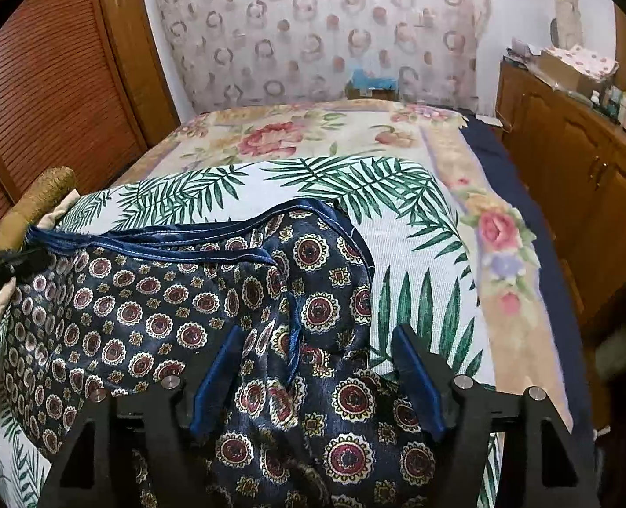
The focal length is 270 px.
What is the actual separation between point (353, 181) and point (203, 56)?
6.645 ft

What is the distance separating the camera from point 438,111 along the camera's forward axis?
0.98m

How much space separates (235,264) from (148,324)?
0.214 ft

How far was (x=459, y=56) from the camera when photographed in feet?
3.88

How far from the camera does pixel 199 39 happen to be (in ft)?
4.53

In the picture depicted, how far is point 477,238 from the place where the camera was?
0.49 metres

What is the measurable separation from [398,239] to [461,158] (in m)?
0.74

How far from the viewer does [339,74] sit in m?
1.50

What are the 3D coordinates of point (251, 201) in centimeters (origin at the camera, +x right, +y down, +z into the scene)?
(-4.9, -4.1, 21.3)

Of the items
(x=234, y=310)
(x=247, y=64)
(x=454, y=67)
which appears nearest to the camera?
(x=234, y=310)

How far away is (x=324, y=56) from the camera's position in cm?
142.4

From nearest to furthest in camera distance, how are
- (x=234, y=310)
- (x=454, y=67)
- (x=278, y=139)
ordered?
(x=234, y=310) < (x=278, y=139) < (x=454, y=67)

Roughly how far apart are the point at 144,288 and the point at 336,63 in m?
1.80

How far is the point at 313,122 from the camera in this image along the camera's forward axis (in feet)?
3.21

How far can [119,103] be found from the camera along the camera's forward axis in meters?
0.88

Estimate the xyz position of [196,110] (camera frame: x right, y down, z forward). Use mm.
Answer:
(-911, -1128, 1828)

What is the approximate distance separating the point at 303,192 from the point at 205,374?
0.537 feet

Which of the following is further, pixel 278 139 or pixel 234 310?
pixel 278 139

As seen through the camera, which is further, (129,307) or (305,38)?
(305,38)

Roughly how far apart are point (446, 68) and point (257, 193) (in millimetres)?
1742

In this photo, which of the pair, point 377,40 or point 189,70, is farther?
point 189,70

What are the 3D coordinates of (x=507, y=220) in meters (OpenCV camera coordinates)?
(0.435, -0.079, 0.508)

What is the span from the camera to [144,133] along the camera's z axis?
43.26 inches
